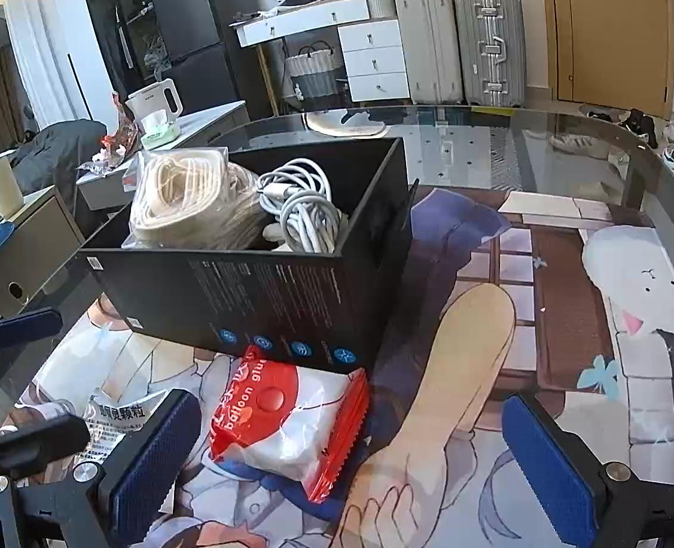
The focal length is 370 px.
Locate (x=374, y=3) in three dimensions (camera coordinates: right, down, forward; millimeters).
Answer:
(178, -1449, 1562)

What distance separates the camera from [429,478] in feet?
0.411

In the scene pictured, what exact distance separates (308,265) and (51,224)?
78.0cm

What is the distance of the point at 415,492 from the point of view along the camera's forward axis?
0.400ft

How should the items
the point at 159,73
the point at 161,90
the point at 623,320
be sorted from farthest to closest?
the point at 159,73, the point at 161,90, the point at 623,320

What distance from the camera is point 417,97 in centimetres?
184.1

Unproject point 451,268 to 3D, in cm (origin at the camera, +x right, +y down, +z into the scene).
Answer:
(7.0, -0.3, 21.7)

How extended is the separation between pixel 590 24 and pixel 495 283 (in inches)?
96.66

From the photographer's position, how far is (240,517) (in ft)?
0.409

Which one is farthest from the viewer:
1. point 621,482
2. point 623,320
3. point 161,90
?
point 161,90

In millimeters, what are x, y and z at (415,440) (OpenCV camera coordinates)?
(32, 69, 140)

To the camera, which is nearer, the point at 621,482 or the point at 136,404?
the point at 621,482

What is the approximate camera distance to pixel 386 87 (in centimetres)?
187.4

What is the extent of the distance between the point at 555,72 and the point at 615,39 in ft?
1.703

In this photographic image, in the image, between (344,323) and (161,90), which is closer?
(344,323)

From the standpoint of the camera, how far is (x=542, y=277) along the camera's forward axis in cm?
19.6

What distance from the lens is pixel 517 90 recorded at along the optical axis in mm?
1573

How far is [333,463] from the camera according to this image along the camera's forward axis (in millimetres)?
123

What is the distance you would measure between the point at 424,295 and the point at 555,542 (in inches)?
5.77

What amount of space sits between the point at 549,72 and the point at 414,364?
2.468 m

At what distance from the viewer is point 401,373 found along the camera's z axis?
168 millimetres

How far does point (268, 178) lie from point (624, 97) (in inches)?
102.75

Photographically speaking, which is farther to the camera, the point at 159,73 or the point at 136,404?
the point at 159,73
